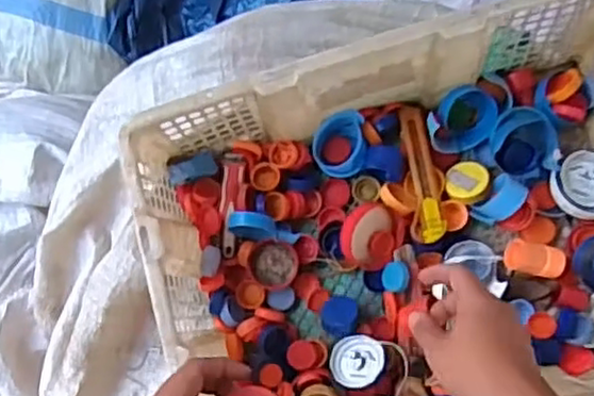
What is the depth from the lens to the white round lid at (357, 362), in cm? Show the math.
Opposite edges: (328, 362), (386, 362)
True span across the line of sight ≈ 5.8 cm
Span in the image = 386 - 328 = 58 px
Focal length ≈ 730 px
Depth = focal length · true span / span in the image = 730 · 5.8 / 58 = 73.0 cm
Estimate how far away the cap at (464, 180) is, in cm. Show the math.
Opposite edges: (444, 182), (489, 182)
True span across the line of sight ≈ 4.7 cm
Span in the image = 489 - 444 = 45 px
Depth = focal length · true span / span in the image = 730 · 4.7 / 45 = 76.2 cm
